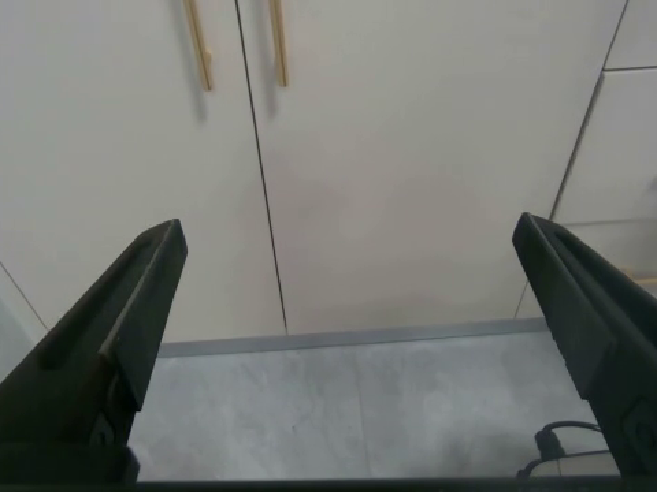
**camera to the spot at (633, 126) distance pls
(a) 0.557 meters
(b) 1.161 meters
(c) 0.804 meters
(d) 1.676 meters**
a

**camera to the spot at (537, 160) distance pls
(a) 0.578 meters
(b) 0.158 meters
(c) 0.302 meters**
a

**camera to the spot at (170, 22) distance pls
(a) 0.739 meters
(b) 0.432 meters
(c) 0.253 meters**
b

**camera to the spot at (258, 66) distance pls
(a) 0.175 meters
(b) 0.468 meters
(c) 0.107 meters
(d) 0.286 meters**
b

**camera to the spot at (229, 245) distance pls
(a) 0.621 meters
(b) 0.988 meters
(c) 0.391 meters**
a

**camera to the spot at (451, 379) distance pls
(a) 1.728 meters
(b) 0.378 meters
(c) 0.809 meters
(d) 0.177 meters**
c

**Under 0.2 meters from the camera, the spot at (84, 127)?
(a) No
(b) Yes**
a

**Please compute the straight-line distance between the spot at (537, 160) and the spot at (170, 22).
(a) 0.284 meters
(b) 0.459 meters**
b

